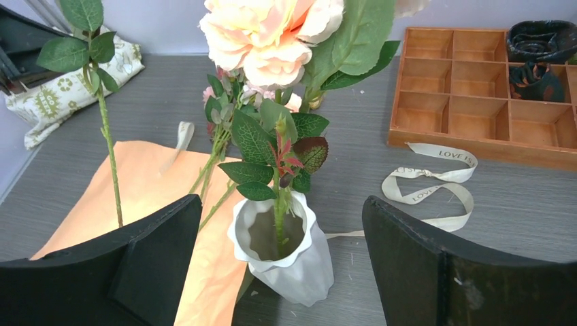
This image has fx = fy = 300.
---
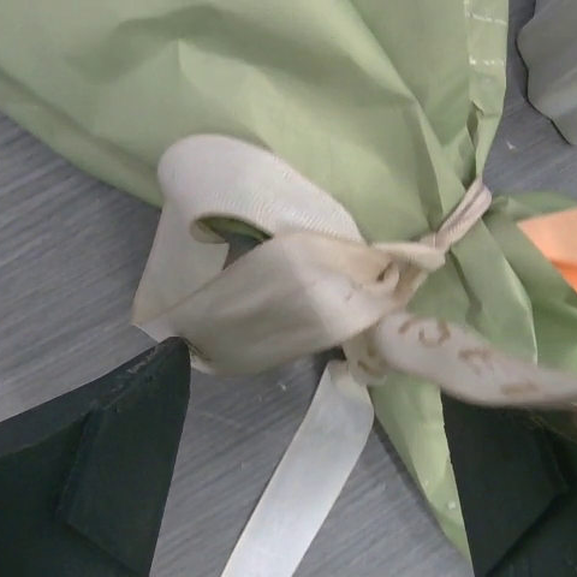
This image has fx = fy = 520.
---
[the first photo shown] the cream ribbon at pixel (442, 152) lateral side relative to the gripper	Right.
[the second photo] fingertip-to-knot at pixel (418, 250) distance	0.042 m.
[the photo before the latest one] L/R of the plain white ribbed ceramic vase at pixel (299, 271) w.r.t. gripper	Right.
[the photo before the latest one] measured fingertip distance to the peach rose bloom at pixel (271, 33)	0.080 m.
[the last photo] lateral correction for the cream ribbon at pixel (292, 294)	0.004 m left.
